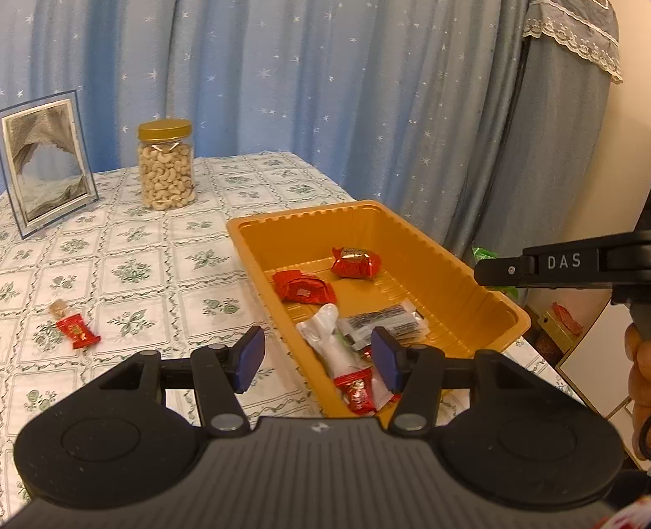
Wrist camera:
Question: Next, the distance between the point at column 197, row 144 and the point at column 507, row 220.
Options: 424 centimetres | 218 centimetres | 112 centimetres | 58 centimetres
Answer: 112 centimetres

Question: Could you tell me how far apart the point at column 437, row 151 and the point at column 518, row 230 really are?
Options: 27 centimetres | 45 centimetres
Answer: 45 centimetres

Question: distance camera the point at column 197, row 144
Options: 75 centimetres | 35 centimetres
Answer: 75 centimetres

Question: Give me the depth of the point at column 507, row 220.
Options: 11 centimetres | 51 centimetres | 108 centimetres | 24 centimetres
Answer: 108 centimetres

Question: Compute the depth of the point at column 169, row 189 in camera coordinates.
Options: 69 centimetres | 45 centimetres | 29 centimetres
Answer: 45 centimetres

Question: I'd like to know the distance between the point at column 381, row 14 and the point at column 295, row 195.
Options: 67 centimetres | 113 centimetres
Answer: 67 centimetres

